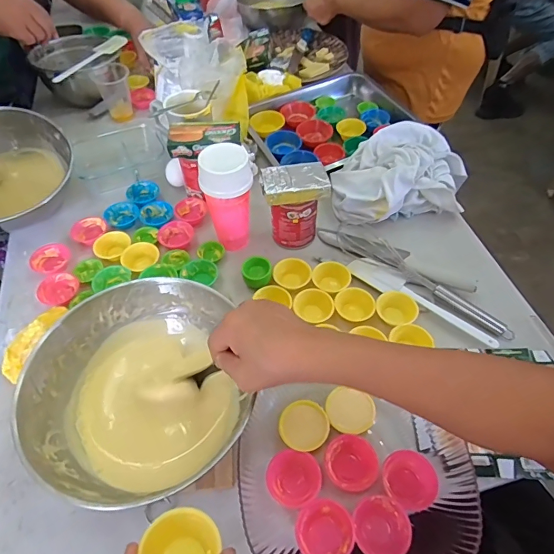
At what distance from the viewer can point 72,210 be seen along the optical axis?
28.67 inches

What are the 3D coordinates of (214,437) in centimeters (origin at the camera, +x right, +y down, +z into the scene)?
(-6.8, 17.3, 44.5)

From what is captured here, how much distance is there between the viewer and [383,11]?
907 mm

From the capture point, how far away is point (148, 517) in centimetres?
43.9

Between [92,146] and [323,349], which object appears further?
[92,146]

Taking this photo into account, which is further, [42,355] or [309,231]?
[309,231]

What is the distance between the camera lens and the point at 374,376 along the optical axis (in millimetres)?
342

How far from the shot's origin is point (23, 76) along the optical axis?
91.4cm

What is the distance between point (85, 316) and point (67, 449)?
0.146 metres

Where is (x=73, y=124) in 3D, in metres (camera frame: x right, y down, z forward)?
(-0.436, -0.329, 0.881)

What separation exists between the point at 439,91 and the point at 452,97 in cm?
3.6

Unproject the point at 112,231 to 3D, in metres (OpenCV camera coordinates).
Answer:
(-0.265, -0.074, 0.664)

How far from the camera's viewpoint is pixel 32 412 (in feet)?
1.381

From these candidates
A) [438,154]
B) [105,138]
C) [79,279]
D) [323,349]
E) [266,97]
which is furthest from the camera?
[266,97]

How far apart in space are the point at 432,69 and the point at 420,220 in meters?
0.511

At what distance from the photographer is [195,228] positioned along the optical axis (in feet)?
2.298

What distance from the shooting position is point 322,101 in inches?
35.64

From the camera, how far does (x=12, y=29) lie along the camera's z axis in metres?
0.715

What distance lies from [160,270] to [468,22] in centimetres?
87.7

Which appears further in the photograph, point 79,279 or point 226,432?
point 79,279

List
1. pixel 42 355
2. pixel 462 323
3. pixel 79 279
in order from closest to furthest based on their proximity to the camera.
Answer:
pixel 42 355, pixel 462 323, pixel 79 279

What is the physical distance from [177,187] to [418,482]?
0.598 metres

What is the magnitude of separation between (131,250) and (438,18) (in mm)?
815
